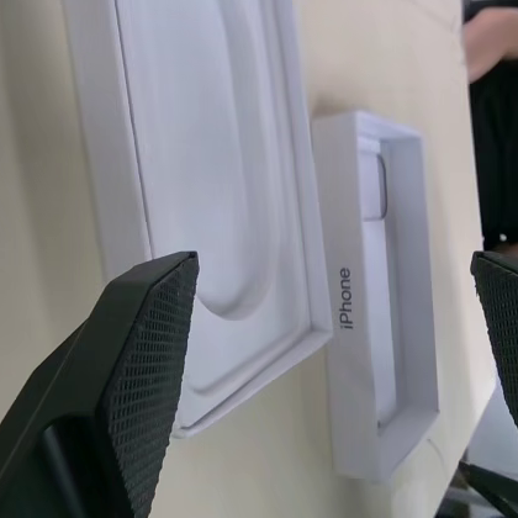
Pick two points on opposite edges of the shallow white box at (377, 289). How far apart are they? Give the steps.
Physical size ~ 18.4 cm
Edge pixels: (366, 113), (389, 477)
Size in pixels = sqrt((389 - 366)**2 + (477 - 113)**2) = 365 px
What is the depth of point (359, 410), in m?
0.242
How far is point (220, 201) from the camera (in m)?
0.166
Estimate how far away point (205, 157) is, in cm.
16.0
